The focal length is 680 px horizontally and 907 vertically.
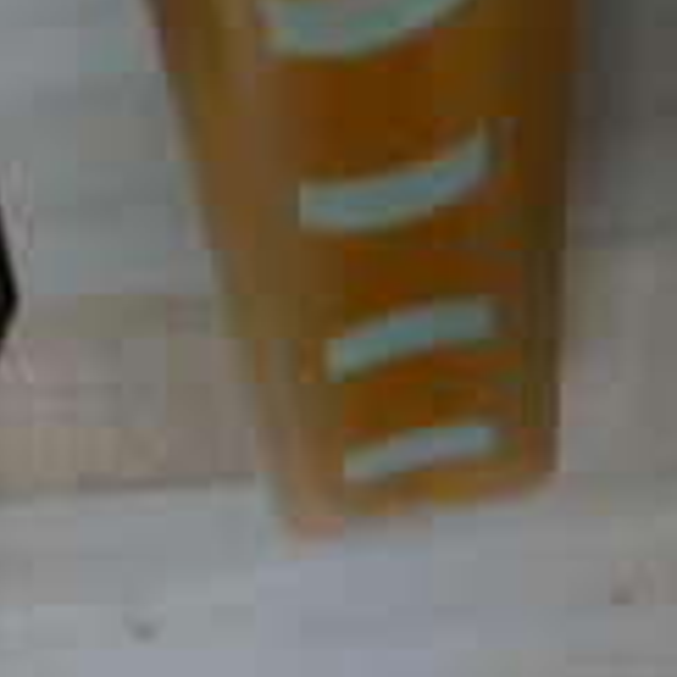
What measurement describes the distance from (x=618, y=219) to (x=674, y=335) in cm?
2.3

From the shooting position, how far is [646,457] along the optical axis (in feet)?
0.447

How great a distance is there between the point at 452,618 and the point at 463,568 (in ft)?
0.046

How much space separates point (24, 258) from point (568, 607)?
127mm

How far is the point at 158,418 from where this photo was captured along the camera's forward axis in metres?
0.128

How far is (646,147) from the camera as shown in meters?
0.104

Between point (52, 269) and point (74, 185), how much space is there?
0.013 m

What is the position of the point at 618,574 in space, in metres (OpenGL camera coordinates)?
(0.063, -0.039, -0.154)

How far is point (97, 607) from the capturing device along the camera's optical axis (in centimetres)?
15.4

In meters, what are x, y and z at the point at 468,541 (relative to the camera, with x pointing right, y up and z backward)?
(0.028, -0.033, -0.147)

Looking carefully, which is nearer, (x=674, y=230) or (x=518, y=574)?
(x=674, y=230)

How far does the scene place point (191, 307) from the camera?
0.379 ft

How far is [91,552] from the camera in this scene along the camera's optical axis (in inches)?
5.71

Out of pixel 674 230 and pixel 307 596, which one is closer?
pixel 674 230

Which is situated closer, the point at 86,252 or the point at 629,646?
the point at 86,252

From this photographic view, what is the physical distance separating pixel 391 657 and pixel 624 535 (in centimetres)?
5.8

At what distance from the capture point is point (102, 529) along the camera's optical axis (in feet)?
0.465

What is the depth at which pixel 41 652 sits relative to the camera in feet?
0.529

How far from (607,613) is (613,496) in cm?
3.1

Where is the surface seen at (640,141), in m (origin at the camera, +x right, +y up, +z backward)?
(0.045, 0.022, -0.103)

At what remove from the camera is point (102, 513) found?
139 mm
